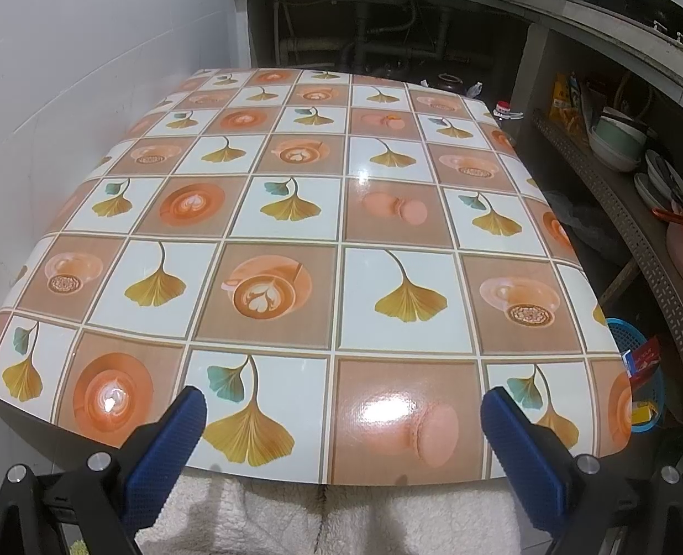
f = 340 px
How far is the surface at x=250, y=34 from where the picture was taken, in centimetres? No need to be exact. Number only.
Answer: 98
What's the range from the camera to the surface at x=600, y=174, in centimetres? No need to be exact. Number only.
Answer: 65
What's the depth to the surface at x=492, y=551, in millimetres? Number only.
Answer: 148
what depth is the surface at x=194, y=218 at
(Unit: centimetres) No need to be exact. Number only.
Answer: 29
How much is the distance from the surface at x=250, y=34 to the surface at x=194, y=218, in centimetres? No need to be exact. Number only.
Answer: 111
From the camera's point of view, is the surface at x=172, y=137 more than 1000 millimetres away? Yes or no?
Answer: No.
